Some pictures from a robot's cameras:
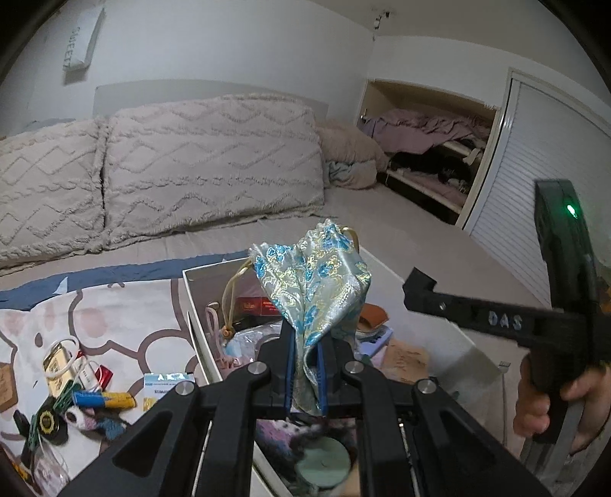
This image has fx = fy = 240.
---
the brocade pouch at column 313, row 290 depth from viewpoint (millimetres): 117
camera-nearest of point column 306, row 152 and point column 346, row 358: point column 346, row 358
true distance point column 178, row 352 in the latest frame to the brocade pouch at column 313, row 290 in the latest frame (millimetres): 242
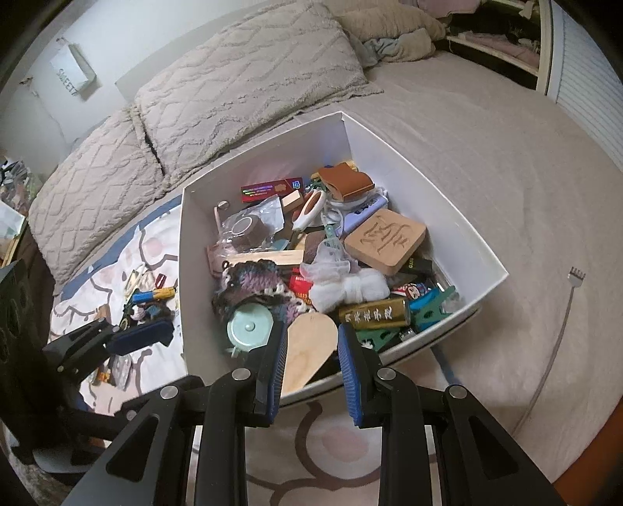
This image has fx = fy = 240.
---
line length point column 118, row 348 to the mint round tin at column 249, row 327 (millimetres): 125
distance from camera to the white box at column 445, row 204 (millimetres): 180
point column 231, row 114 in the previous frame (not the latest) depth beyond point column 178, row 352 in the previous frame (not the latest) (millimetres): 284
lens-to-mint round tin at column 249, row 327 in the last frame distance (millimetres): 221
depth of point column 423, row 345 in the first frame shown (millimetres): 281
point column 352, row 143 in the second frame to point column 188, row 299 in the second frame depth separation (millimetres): 108
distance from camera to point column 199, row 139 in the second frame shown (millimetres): 528
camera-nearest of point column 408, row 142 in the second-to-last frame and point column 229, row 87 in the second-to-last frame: point column 229, row 87 in the second-to-last frame
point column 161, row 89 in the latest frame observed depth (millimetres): 449
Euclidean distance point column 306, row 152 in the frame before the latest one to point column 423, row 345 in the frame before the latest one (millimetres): 627
